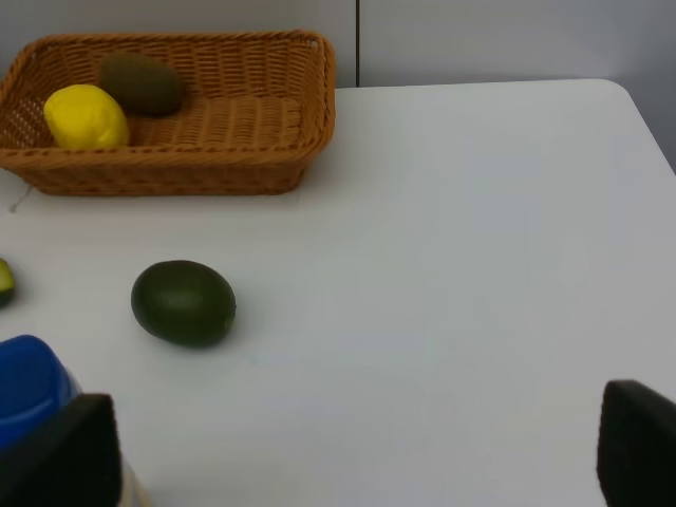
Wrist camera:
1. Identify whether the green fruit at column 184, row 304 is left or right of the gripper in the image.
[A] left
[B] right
A
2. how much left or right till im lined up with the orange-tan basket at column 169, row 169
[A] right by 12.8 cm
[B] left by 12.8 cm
B
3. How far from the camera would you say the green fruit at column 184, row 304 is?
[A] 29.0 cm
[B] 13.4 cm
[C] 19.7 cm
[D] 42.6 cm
D
